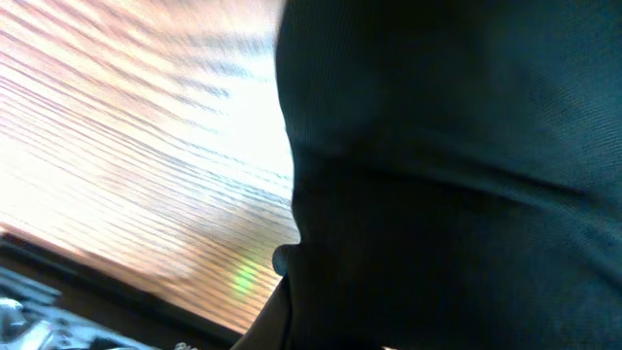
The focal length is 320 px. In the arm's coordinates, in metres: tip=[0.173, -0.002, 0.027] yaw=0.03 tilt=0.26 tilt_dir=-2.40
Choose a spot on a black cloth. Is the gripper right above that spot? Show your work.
Black cloth: at (450, 96)
Where the gripper would land: (327, 213)
Offset right in the image ≈ 0.034 m
Offset up in the image ≈ 0.048 m
Image right, in the arm's axes = (cos(yaw), sin(yaw)) = (cos(0.03), sin(0.03)) = (1.000, 0.030)
Image up, in the arm's axes = (-sin(yaw), cos(yaw)) = (-0.030, 1.000)
Move = offset right × image right + offset up × image up = 0.034 × (1.000, 0.030) + 0.048 × (-0.030, 1.000) = (0.033, 0.049) m
Goal = tip + move = (0.173, -0.002) + (0.033, 0.049) = (0.206, 0.047) m
Distance to move = √(0.033² + 0.049²) = 0.059 m
Lined up (within 0.02 m)? 0.059 ≥ 0.02, so no
